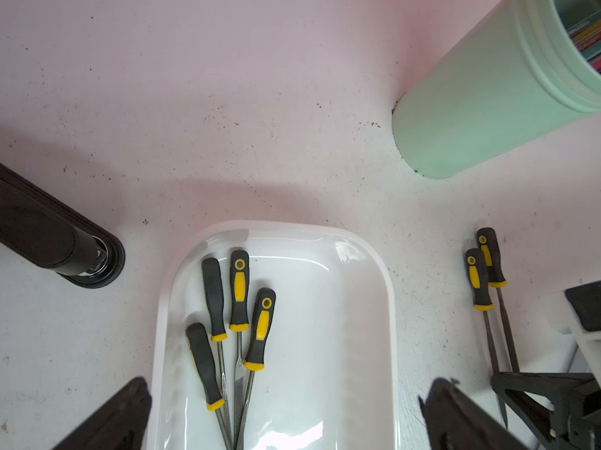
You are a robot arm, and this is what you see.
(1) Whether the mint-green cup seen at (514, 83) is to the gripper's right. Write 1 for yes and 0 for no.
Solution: 1
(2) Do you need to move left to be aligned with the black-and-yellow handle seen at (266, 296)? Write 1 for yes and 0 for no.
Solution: 1
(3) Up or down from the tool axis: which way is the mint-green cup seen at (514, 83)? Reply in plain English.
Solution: To aim directly at the mint-green cup seen at (514, 83), the end effector must shift, in its own frame, up.
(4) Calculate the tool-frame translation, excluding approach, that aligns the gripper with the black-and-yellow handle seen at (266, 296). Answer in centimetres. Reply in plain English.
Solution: In the tool frame, pointing the fingers straight at the black-and-yellow handle seen at (266, 296) calls for a shift of 1.7 centimetres to the left and 6.6 centimetres down.
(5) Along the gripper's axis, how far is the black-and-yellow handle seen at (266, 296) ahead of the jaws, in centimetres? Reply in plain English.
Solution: The axial distance from the jaws to the black-and-yellow handle seen at (266, 296) is 13.1 centimetres.
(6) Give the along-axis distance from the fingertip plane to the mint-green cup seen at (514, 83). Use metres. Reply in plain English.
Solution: Ignoring sideways offset, the mint-green cup seen at (514, 83) is ahead of the fingertips along the approach axis by 0.160 metres.
